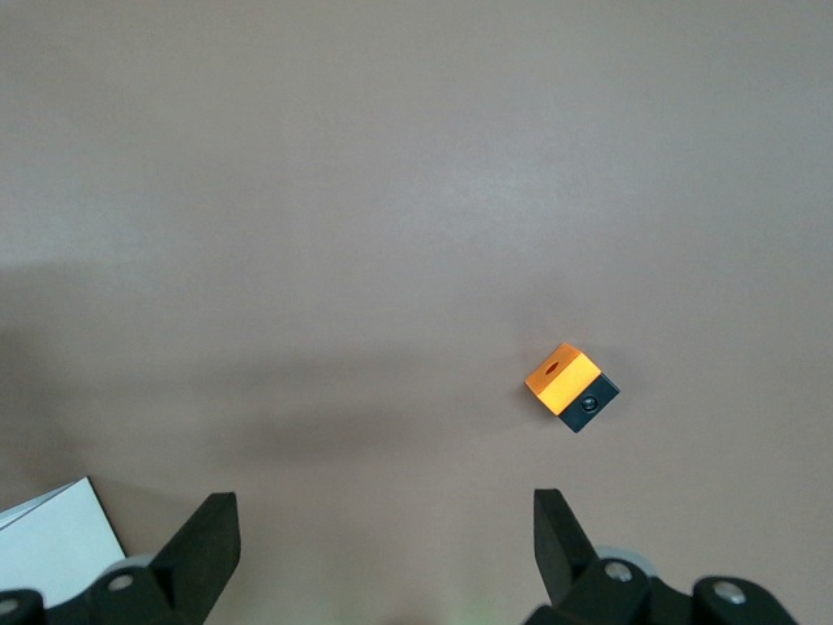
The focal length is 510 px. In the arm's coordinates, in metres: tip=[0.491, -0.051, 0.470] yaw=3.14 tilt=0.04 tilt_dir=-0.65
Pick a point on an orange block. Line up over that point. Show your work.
Orange block: at (569, 387)
Spot straight below the gripper: (419, 327)
Gap right in the image ~ 0.170 m
Gap up in the image ~ -0.062 m
Image right, in the arm's axes = (cos(yaw), sin(yaw)) = (cos(3.14), sin(3.14)) = (-1.000, 0.002)
Image up, in the arm's axes = (-sin(yaw), cos(yaw)) = (-0.002, -1.000)
Move = gap right * image right + gap up * image up = 0.170 * (-1.000, 0.002) + (-0.062) * (-0.002, -1.000) = (-0.170, 0.062) m
New position = tip + move = (0.491, -0.051) + (-0.170, 0.062) = (0.321, 0.011) m
Length of the move = sqrt((-0.170)**2 + 0.062**2) = 0.181 m
Lined up before moving (within 0.02 m)? 0.181 >= 0.02, so no
